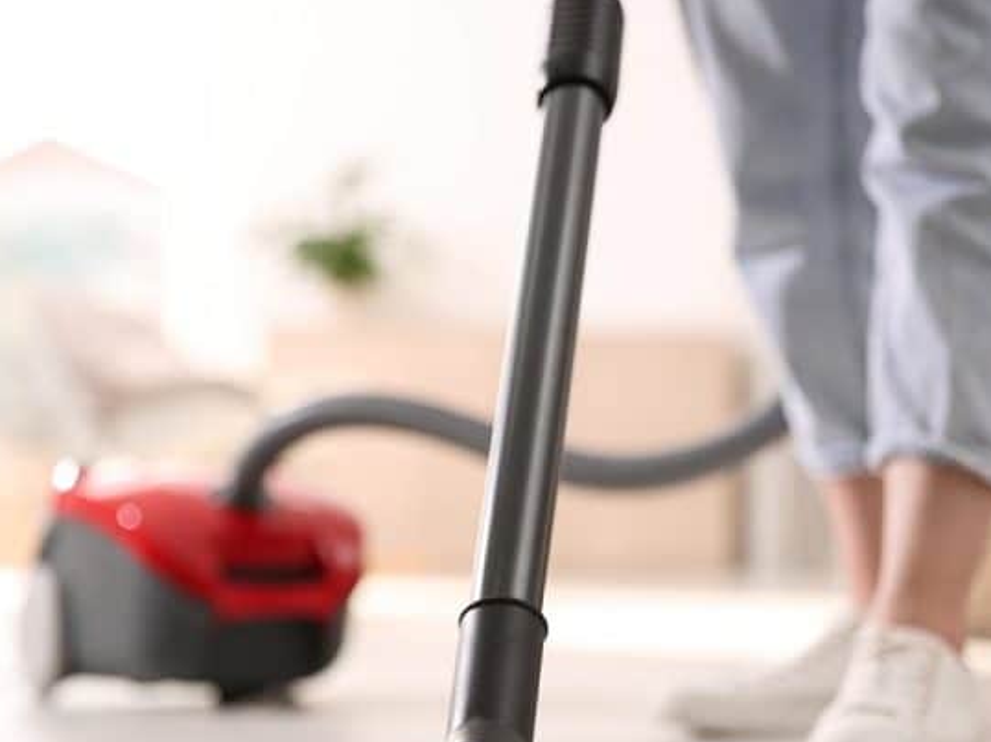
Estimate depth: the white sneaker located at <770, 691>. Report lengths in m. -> about 2.20 m
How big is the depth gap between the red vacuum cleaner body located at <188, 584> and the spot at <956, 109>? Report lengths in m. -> about 0.47 m
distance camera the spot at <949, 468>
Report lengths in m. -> about 1.96 m
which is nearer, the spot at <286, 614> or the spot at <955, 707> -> the spot at <955, 707>
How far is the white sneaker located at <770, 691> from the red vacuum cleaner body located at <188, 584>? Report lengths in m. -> about 0.51 m
